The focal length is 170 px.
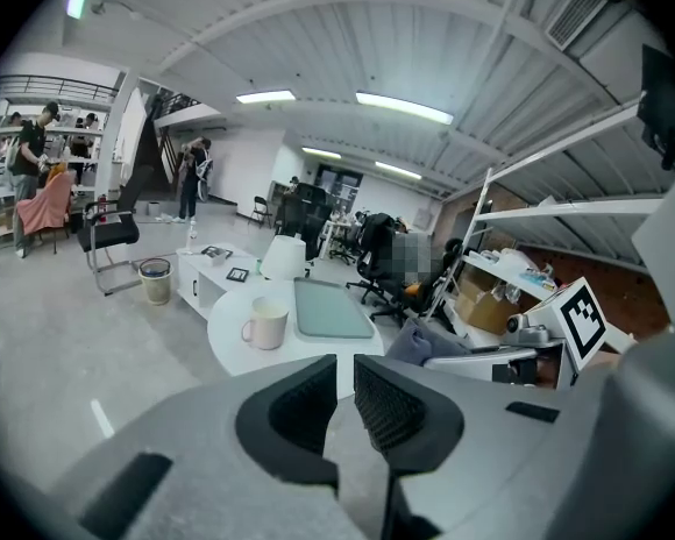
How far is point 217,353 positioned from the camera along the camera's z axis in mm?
292

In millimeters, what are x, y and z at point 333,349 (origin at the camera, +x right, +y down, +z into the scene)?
(-11, 199, 416)

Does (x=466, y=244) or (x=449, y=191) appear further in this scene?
(x=449, y=191)

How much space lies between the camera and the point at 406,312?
2150mm

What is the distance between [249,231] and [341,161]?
10.162ft

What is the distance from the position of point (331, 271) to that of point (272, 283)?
2255mm

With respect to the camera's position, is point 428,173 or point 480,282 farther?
point 428,173

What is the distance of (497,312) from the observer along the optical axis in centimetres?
88.9

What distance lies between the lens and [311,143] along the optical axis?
4.298 m

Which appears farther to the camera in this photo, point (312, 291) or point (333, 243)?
point (333, 243)

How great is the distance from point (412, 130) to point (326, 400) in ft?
12.253

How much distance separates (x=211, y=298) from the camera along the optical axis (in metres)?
1.114

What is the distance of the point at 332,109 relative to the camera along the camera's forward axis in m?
2.376

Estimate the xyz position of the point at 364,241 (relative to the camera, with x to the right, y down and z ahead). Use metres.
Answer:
(0.332, -0.348, 2.104)

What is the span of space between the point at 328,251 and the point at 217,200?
358.2 centimetres

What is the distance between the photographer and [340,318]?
1.837ft

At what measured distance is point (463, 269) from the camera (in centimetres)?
235.2

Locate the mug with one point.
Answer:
[264,321]
